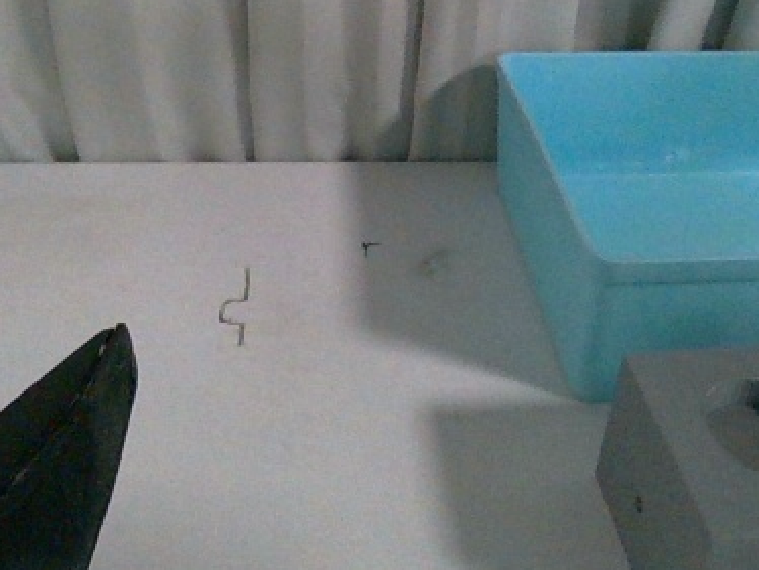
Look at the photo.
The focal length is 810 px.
Compared with the fingertips, the round-recess cube near [701, 520] sits off to the side by 10.6 cm to the right.
Only counting the approach direction, the round-recess cube near [701, 520] is forward of the fingertip plane by 10.3 cm.
